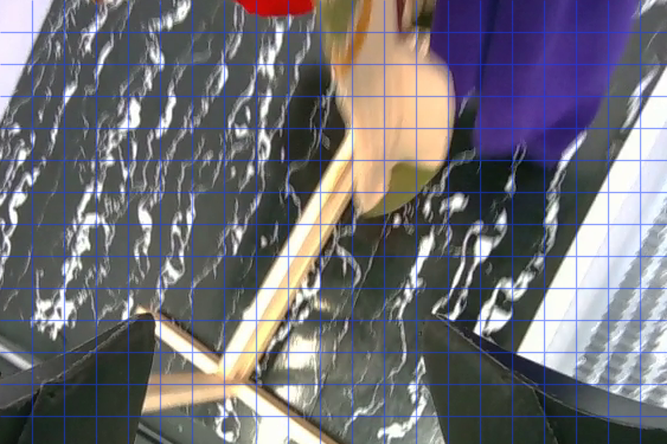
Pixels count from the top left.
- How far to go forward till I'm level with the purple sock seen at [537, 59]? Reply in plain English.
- The purple sock seen at [537, 59]: 18.7 cm.
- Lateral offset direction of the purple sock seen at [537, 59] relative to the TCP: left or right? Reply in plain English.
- Confirmed: right.
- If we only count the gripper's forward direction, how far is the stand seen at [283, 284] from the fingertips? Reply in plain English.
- The stand seen at [283, 284]: 18.8 cm.
